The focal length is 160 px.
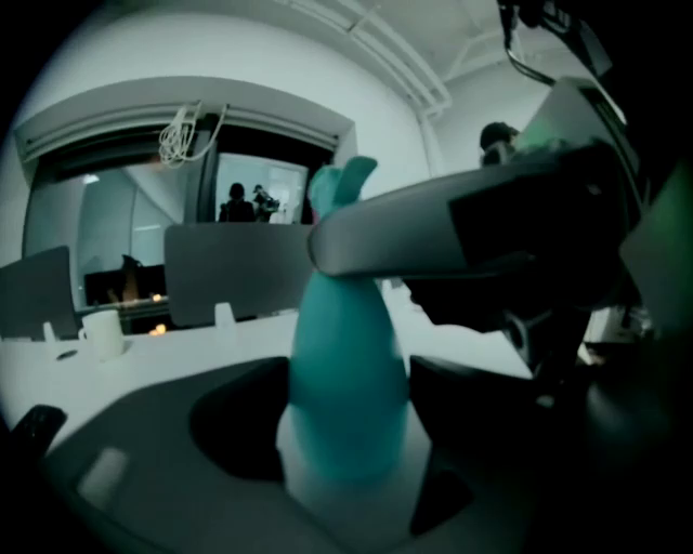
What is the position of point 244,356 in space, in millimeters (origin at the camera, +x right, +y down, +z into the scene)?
(-165, 126, 216)

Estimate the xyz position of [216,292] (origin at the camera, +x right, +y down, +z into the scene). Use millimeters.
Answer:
(-311, 37, 319)

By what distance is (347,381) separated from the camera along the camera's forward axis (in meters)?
0.065

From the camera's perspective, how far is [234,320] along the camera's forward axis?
1.141ft

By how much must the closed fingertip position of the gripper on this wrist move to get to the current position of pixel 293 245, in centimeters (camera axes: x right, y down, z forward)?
(-15.6, -14.0, 31.4)

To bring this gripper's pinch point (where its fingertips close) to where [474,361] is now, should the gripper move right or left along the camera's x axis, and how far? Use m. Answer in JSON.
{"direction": "right", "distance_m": 0.159}

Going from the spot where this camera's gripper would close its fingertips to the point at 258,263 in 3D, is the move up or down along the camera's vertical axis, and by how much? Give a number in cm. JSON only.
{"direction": "up", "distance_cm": 8.7}

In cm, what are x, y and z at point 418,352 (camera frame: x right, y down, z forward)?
(10.3, 11.2, 21.7)

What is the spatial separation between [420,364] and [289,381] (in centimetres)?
6.9

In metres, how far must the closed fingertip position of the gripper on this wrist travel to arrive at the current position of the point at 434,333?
0.223

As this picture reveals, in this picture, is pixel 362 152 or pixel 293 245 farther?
pixel 362 152

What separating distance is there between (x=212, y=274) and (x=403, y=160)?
4.598 feet

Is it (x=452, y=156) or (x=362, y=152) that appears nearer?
(x=362, y=152)

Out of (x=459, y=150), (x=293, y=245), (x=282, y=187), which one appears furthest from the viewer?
(x=459, y=150)

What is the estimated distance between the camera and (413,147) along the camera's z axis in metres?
1.209

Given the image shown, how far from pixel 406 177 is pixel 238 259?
1.254 meters

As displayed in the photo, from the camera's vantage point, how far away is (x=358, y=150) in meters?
0.776

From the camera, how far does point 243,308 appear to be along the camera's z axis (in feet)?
1.172

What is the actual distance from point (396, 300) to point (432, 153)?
5.764 ft

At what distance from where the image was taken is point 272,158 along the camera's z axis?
0.888 metres

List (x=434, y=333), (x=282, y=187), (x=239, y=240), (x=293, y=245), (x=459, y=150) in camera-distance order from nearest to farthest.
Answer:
(x=434, y=333) < (x=239, y=240) < (x=293, y=245) < (x=282, y=187) < (x=459, y=150)

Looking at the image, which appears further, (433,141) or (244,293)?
(433,141)

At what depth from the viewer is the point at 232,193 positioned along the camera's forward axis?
31.83 inches

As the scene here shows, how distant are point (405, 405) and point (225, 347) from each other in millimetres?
307

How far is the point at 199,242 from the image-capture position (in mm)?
291

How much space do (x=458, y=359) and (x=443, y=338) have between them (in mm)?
67

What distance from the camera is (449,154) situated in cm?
136.9
